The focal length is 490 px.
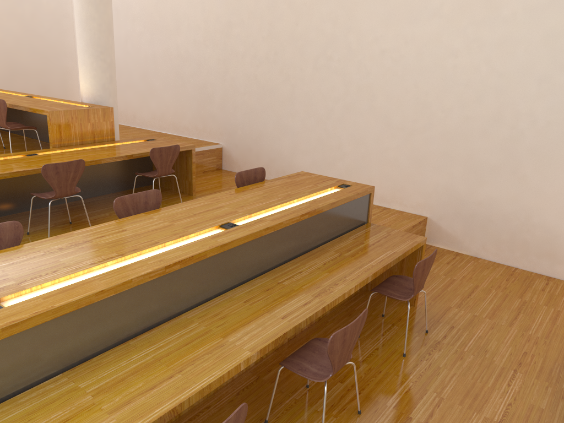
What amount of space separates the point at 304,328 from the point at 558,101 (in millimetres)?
3098

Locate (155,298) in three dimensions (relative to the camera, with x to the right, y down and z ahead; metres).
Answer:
(-0.63, 0.44, 2.44)

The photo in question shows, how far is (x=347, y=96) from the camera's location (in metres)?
5.71

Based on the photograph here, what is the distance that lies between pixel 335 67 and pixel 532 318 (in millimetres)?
3409

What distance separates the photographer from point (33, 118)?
6.66 metres

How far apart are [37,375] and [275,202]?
1.97 metres

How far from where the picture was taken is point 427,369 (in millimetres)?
3243

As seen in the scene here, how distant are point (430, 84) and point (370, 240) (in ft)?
7.22

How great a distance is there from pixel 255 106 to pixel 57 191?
10.3ft

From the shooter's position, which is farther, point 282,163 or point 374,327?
point 282,163

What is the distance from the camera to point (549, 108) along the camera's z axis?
14.7ft

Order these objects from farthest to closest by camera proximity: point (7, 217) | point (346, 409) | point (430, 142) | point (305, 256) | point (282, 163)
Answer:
1. point (282, 163)
2. point (430, 142)
3. point (7, 217)
4. point (305, 256)
5. point (346, 409)

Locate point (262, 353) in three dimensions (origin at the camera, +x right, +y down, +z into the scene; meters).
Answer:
(-0.09, 0.68, 2.35)

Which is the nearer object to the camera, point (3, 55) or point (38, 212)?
point (38, 212)

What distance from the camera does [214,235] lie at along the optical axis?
9.40ft

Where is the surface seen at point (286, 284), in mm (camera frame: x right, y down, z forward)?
(25, 447, 2994)

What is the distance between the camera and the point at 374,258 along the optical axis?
3.46 meters

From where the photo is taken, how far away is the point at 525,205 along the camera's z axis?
15.7ft

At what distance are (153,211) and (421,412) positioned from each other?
2069 mm

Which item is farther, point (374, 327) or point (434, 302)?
point (434, 302)

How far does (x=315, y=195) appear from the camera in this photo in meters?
3.87

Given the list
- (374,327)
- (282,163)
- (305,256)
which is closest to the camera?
(305,256)

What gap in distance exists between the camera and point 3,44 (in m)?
7.86
